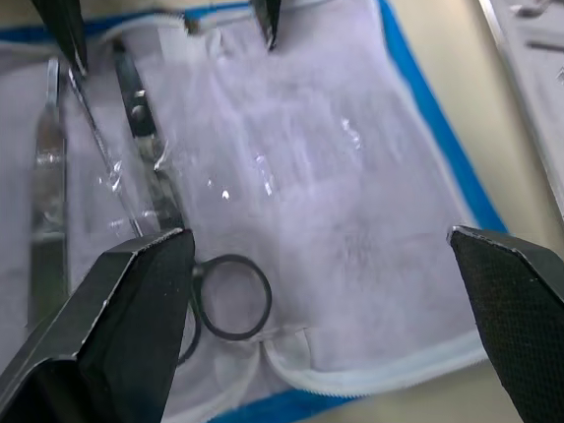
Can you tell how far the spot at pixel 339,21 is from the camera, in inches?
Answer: 6.6 inches
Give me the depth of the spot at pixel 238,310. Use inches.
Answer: 4.7 inches
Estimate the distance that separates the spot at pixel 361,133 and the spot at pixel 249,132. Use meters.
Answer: 0.044 meters
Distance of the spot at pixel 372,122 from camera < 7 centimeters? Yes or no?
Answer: no
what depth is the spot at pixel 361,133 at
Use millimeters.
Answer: 151 millimeters
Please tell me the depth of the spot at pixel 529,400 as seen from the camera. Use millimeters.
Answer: 71 millimeters
